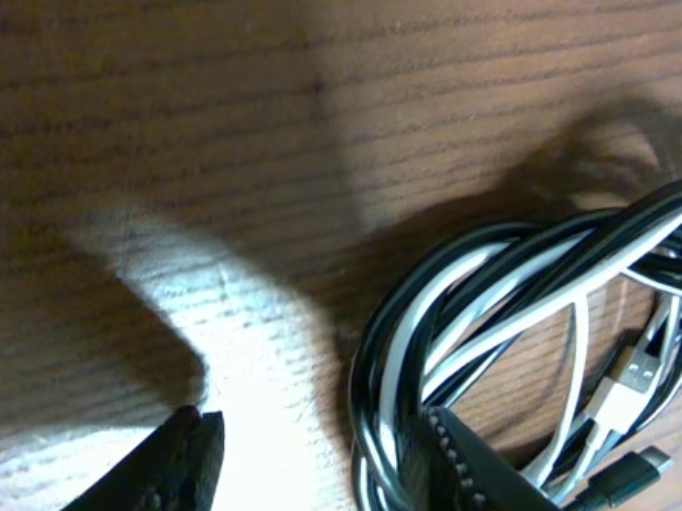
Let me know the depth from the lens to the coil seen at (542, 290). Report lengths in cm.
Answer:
Roughly 10.2 cm from the viewpoint.
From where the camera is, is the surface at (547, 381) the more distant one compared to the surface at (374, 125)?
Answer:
Yes
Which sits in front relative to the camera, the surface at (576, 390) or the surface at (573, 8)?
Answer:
The nearer one is the surface at (573, 8).
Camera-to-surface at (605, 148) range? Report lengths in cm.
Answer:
11.9 cm or so.
